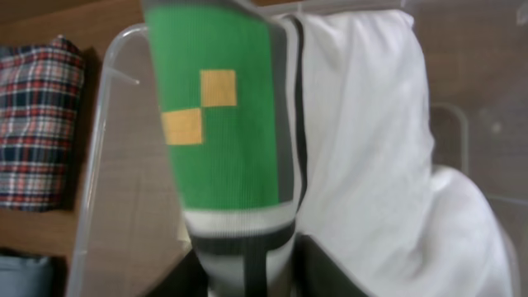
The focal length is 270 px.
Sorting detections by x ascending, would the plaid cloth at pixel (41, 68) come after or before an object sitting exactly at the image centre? before
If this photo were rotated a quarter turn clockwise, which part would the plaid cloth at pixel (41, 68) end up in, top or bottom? top
